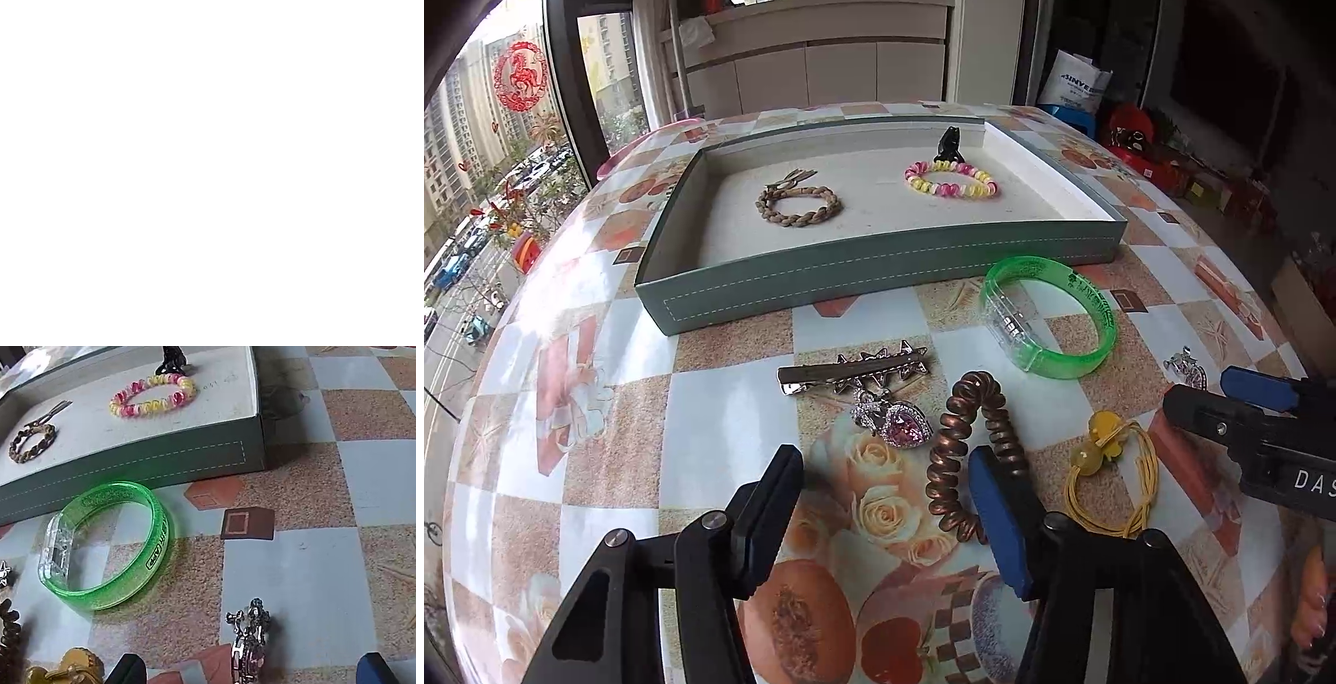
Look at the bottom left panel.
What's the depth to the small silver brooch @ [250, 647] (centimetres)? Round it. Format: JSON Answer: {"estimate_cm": 11}
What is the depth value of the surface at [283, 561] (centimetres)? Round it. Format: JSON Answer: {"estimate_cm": 15}
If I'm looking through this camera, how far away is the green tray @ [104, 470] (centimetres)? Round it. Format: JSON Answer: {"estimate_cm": 19}
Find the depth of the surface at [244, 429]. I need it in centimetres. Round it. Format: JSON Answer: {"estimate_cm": 17}
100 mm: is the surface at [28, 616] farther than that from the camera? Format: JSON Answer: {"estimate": true}
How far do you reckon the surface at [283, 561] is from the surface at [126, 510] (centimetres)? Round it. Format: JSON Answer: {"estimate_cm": 10}
